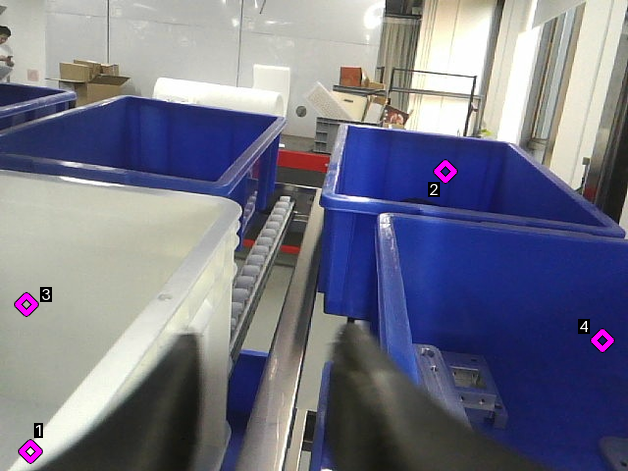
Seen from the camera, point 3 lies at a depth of 45 cm.
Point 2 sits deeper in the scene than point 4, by 43 cm.
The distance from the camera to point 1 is 16 cm.
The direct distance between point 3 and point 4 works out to 60 cm.
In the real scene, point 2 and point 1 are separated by 92 cm, point to point.
